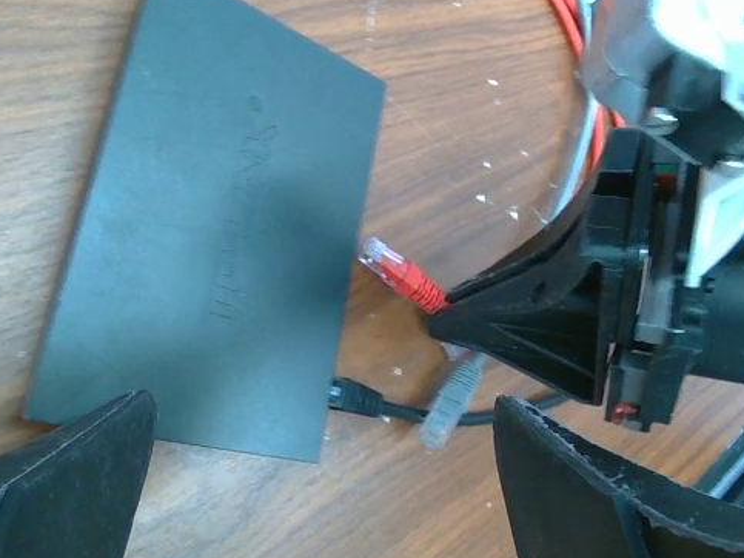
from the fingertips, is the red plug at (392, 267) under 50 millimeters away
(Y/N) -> N
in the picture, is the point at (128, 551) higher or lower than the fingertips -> lower
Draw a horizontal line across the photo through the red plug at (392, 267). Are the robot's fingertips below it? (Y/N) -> Y
